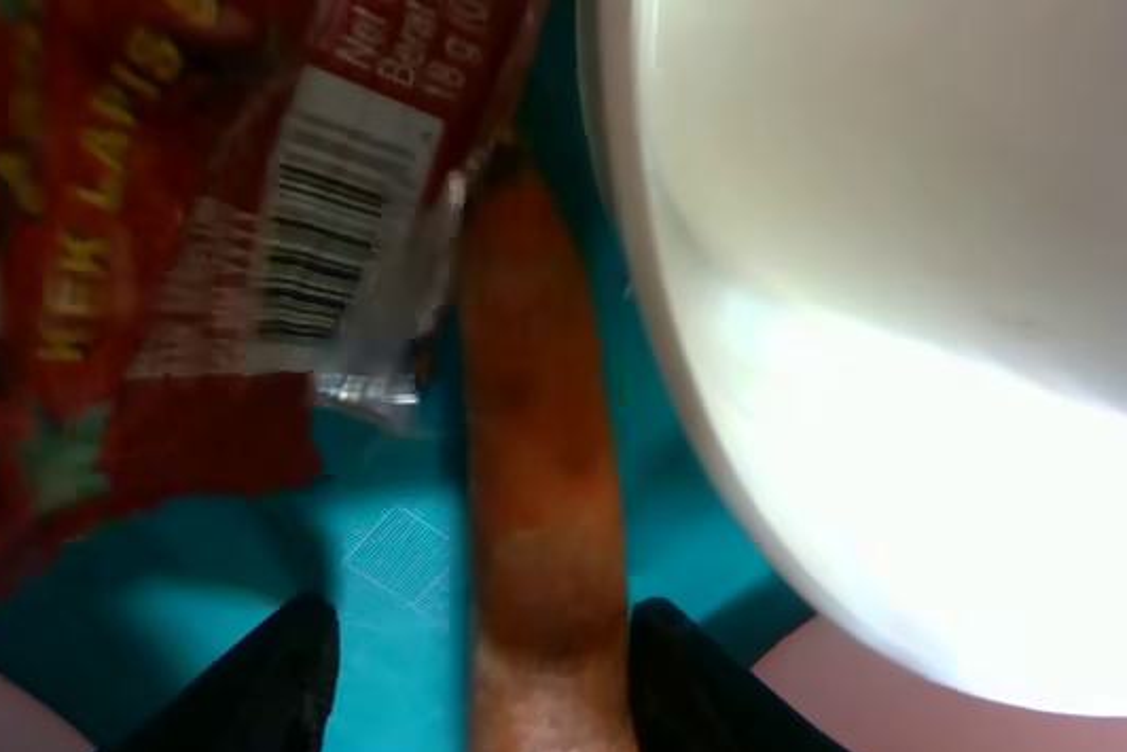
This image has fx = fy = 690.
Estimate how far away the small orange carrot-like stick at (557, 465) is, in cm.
7.7
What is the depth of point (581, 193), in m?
0.08
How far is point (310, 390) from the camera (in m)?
0.08
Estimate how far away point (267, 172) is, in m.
0.07
